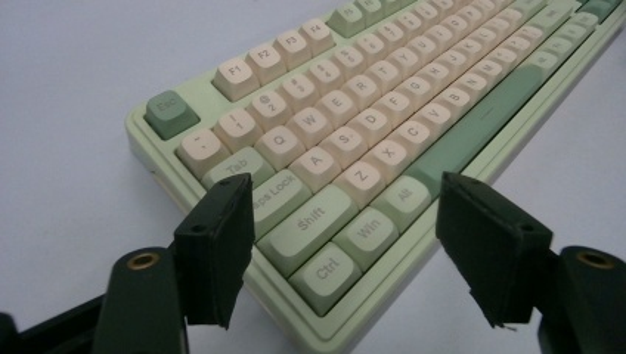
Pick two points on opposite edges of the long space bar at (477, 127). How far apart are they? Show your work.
True size ≈ 1.7 cm
Edges: (465, 115), (489, 139)
Apparent size = √((489 − 465)² + (139 − 115)²) = 34 px
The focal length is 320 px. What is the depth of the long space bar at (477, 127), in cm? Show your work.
Distance from the camera = focal length × true size ÷ apparent size = 320 × 1.7 ÷ 34 = 16.0 cm
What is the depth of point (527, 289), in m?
0.065
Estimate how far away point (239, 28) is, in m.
0.246
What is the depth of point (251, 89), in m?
0.165
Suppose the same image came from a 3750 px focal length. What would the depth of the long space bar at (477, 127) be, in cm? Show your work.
Distance from the camera = focal length × true size ÷ apparent size = 3750 × 1.7 ÷ 34 = 187.5 cm
